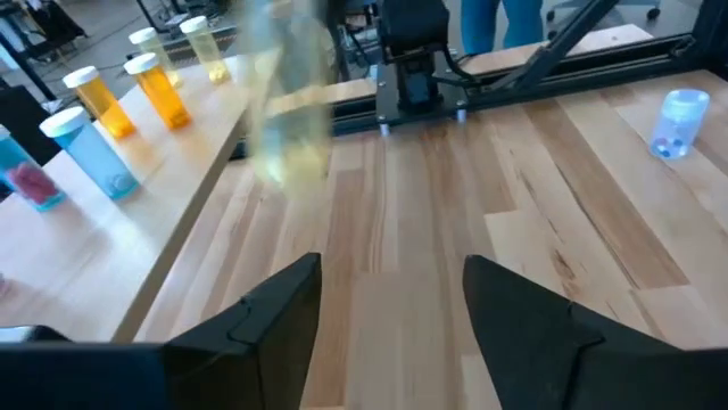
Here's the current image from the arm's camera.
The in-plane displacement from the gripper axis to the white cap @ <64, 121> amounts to 0.202 meters to the left and 0.028 meters up.
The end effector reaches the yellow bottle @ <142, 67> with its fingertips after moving 0.194 meters to the left, 0.061 meters up and 0.223 meters forward.
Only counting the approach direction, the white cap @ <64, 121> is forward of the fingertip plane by 0.138 meters.
